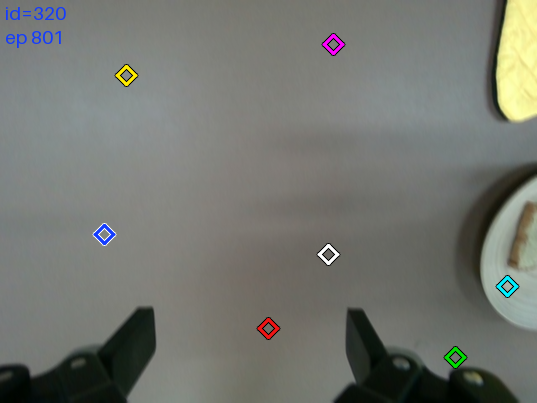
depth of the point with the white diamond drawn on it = 534 mm
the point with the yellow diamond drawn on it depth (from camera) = 440 mm
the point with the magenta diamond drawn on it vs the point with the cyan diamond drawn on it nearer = the point with the magenta diamond drawn on it
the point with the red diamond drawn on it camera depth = 554 mm
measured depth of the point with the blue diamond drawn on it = 486 mm
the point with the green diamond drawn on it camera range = 614 mm
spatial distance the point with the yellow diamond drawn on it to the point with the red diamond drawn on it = 447 mm
